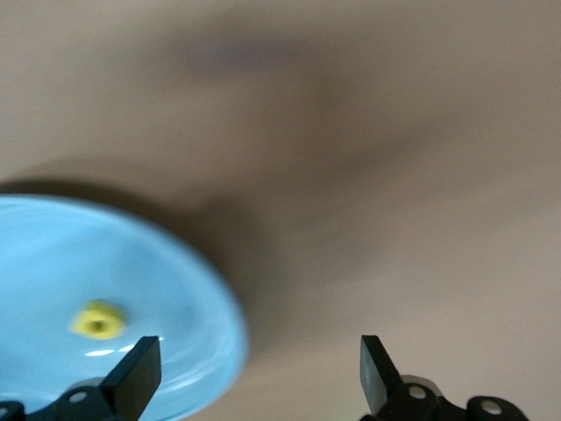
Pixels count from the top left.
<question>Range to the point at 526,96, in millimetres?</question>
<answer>165 mm</answer>
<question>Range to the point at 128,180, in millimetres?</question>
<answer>171 mm</answer>
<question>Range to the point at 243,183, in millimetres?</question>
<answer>177 mm</answer>
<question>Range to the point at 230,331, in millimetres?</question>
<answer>202 mm</answer>
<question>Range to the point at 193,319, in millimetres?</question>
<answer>213 mm</answer>
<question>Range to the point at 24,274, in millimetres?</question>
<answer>191 mm</answer>
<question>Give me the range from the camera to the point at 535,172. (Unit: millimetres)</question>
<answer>188 mm</answer>
